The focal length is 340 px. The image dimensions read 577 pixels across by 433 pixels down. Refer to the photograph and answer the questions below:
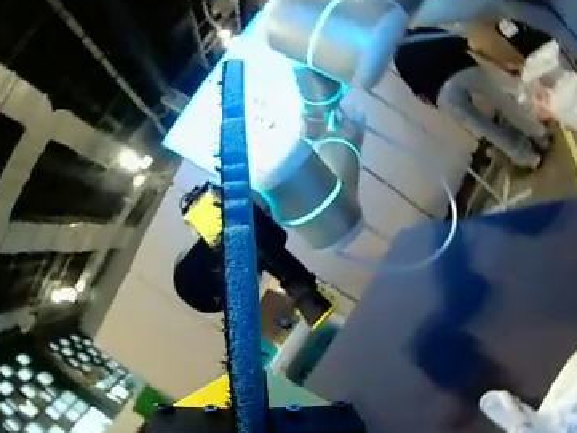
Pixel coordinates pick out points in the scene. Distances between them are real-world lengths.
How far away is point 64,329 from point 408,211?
25.471ft

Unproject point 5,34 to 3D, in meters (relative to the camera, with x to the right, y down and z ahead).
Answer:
(-3.227, -2.276, 2.485)

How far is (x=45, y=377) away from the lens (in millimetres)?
5128

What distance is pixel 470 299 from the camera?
554 mm

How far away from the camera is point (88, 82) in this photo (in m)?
4.261

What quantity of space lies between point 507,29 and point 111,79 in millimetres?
5359

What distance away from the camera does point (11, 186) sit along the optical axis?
371.4cm

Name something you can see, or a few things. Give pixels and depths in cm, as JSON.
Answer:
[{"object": "insole", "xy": [238, 282], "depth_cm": 7.4}]

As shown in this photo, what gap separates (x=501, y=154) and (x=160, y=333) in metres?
2.981

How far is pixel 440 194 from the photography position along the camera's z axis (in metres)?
2.354

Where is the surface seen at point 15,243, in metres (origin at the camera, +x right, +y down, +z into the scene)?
(-4.466, 0.364, 4.216)

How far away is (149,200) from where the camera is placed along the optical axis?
677.2 cm

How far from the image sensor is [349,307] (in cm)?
237.6

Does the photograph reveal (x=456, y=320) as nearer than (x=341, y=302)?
Yes

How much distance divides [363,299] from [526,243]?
0.633 m

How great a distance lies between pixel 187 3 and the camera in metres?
5.037

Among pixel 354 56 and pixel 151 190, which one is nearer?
pixel 354 56

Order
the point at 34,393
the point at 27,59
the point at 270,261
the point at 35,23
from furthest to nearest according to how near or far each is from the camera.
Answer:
the point at 34,393
the point at 27,59
the point at 35,23
the point at 270,261
